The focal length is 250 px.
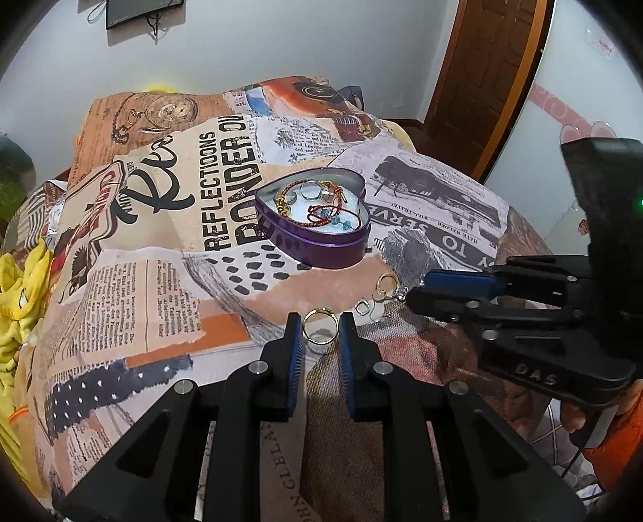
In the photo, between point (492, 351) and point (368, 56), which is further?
point (368, 56)

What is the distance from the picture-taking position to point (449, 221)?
0.230 m

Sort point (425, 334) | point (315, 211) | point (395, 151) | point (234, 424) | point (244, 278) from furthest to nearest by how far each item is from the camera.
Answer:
point (395, 151), point (315, 211), point (244, 278), point (425, 334), point (234, 424)

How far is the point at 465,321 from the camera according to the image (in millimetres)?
107

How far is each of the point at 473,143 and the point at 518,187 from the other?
864 millimetres

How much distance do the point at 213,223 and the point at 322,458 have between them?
0.207m

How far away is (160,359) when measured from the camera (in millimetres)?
102

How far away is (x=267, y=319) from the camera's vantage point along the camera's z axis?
152mm

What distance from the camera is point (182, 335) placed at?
0.118 metres

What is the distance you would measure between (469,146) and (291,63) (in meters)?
1.420

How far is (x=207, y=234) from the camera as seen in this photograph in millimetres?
204

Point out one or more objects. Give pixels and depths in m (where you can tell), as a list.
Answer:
- gold ring (320, 326)
- bedspread (161, 261): 0.156 m

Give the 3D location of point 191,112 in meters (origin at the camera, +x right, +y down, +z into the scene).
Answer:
(-0.295, -0.333, 0.430)

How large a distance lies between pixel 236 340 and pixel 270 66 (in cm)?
148.7

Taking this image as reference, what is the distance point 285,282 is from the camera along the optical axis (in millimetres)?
179

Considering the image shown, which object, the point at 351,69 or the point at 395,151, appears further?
the point at 351,69

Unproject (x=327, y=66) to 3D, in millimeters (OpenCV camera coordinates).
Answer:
(34, -1206, 1208)

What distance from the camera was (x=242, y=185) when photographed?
0.252 metres
